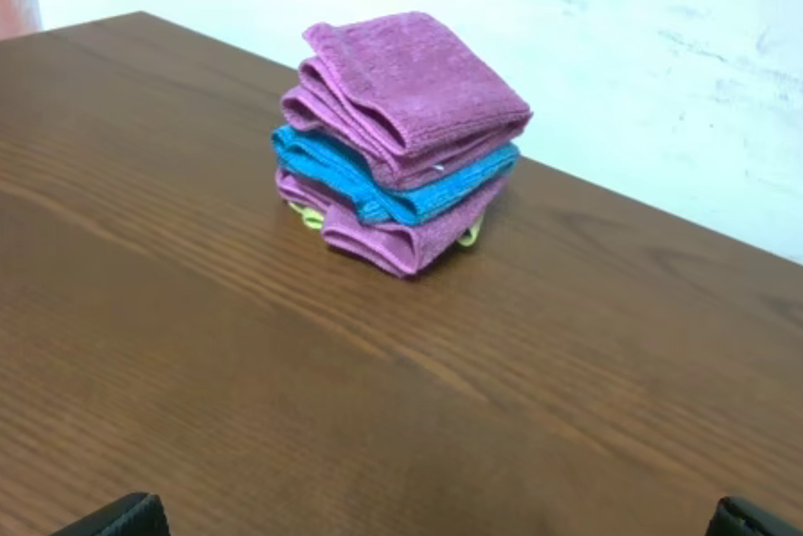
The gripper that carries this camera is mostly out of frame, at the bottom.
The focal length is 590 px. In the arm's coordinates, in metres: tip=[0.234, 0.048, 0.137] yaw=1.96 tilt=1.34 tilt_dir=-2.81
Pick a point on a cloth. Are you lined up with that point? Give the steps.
Cloth: at (397, 92)
Spot straight below the gripper: below the picture
Offset right in the picture ≈ -0.013 m
Offset up in the picture ≈ 0.307 m
Picture right, in the arm's axes = (cos(yaw), sin(yaw)) = (cos(1.96), sin(1.96)) = (-0.379, 0.925)
Picture up, in the arm's axes = (-sin(yaw), cos(yaw)) = (-0.925, -0.379)
Move = offset right × picture right + offset up × picture up = -0.013 × (-0.379, 0.925) + 0.307 × (-0.925, -0.379) = (-0.279, -0.128) m
Target = tip + move = (0.234, 0.048) + (-0.279, -0.128) = (-0.045, -0.080) m
Distance to move = √((-0.279)² + (-0.128)²) = 0.307 m
Lined up (within 0.02 m)? 0.307 ≥ 0.02, so no
